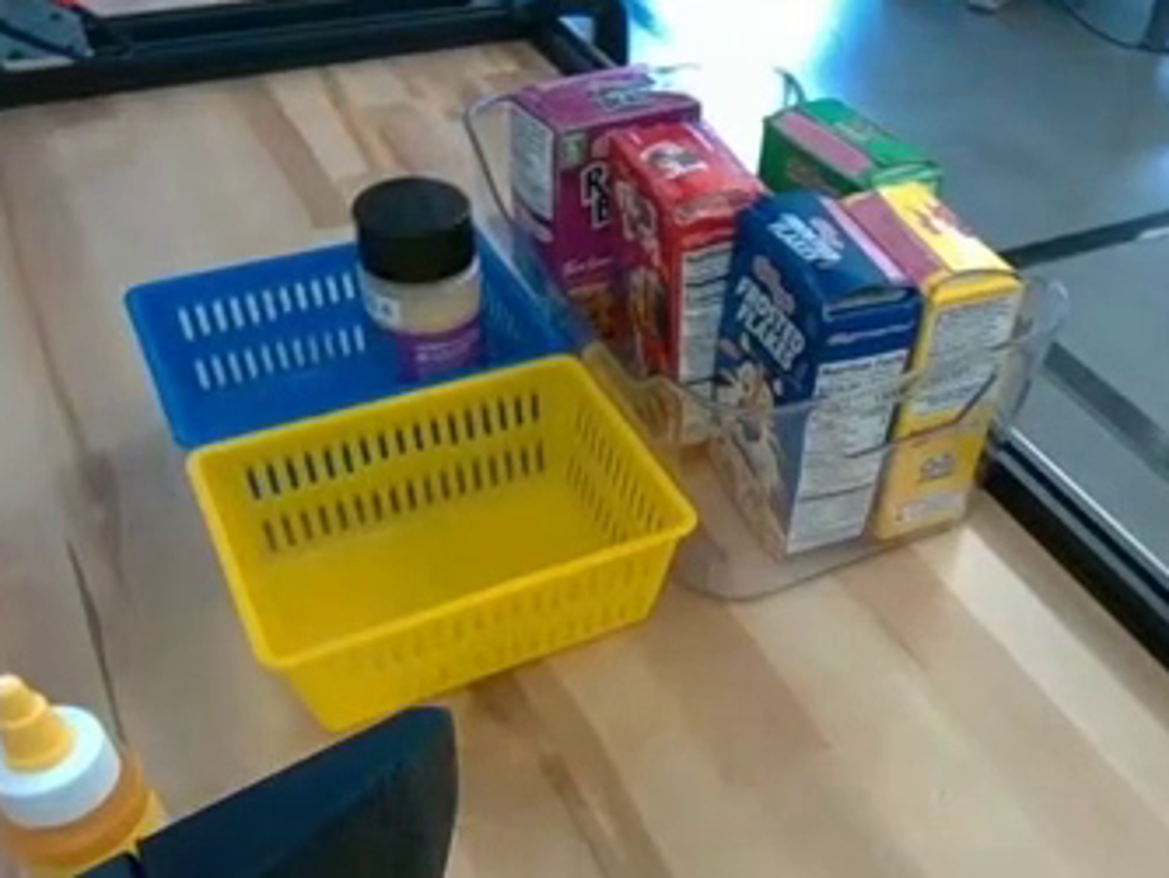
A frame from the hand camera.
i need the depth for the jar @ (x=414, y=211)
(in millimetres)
The camera is 424 mm from the jar @ (x=414, y=211).
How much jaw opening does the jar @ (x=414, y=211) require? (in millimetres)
42 mm wide.
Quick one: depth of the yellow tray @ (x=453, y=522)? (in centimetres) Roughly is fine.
Its depth is about 47 cm.
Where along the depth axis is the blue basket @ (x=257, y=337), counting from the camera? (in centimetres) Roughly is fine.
Looks like 50 cm.
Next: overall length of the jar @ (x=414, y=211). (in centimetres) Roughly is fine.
Roughly 7 cm.
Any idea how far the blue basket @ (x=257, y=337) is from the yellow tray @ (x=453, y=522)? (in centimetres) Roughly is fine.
Roughly 13 cm.
